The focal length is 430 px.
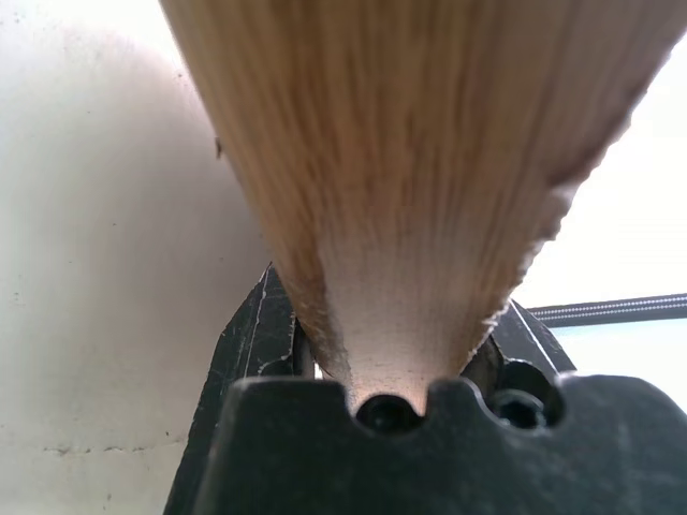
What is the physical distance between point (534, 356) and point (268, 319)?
43 millimetres

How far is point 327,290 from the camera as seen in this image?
2.38 inches

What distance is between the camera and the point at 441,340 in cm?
6.5

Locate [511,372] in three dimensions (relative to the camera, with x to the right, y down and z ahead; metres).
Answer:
(0.027, 0.018, 0.065)

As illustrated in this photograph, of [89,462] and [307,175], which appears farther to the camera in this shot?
[89,462]

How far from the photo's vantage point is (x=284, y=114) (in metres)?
0.046

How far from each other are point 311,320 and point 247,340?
1.2 centimetres

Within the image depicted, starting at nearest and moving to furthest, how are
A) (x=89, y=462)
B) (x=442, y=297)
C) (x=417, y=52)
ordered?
(x=417, y=52) → (x=442, y=297) → (x=89, y=462)

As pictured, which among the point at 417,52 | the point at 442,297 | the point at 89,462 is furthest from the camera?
the point at 89,462

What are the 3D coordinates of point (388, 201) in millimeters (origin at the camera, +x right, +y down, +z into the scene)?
(6, -7, 53)

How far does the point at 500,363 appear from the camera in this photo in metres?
0.066

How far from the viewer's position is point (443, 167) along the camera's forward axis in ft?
0.158

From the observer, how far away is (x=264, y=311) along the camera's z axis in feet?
0.237

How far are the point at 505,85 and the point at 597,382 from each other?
0.146ft

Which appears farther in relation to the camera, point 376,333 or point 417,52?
point 376,333

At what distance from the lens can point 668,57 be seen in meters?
0.038

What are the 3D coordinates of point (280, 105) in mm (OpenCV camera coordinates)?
(-6, -16, 46)

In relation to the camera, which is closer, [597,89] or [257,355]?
[597,89]

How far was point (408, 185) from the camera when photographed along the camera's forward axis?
2.00 inches

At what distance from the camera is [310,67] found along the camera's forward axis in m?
0.042

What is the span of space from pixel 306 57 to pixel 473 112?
1.8 cm

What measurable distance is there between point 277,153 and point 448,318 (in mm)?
33

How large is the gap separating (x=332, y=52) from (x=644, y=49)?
0.028 m
